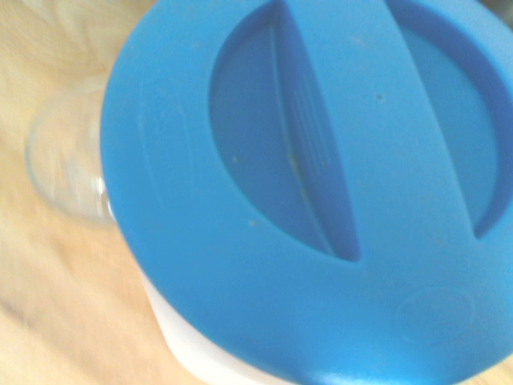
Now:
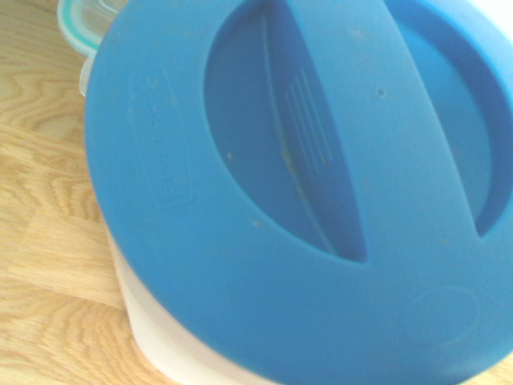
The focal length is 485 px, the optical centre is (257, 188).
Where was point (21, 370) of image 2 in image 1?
out of view
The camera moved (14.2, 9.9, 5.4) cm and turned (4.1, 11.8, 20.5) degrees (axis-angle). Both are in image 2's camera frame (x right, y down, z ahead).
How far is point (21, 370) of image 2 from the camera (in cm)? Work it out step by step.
In image 1: out of view, so can't triangulate
Depth by eye: about 29.9 cm
